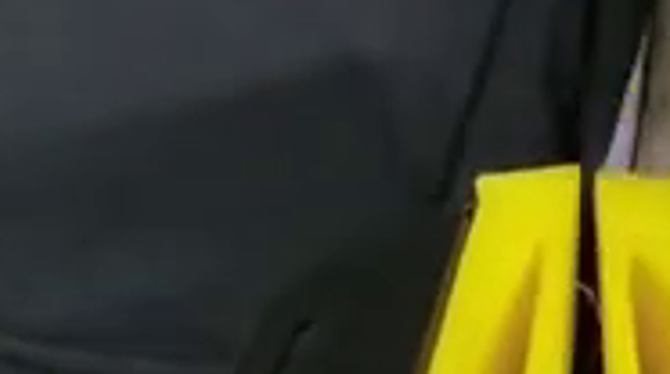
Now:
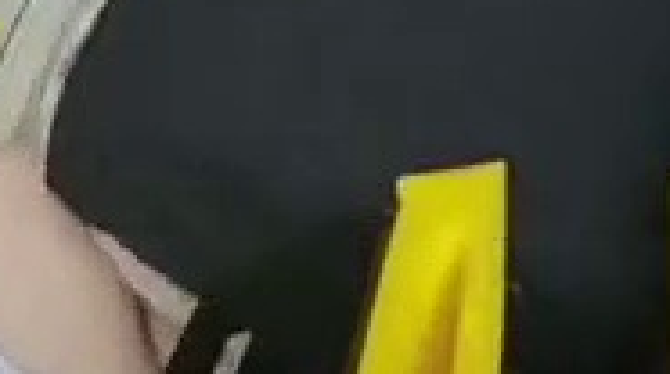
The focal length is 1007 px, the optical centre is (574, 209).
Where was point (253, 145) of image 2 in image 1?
out of view
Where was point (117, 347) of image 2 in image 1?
out of view
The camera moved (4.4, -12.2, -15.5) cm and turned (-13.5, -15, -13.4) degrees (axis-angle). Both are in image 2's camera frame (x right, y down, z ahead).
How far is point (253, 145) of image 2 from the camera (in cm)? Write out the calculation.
Same point in image 1: out of view, so can't triangulate
Depth by eye ~ 60.5 cm
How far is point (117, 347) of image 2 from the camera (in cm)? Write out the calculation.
Same point in image 1: out of view, so can't triangulate
Depth by eye ~ 89.3 cm
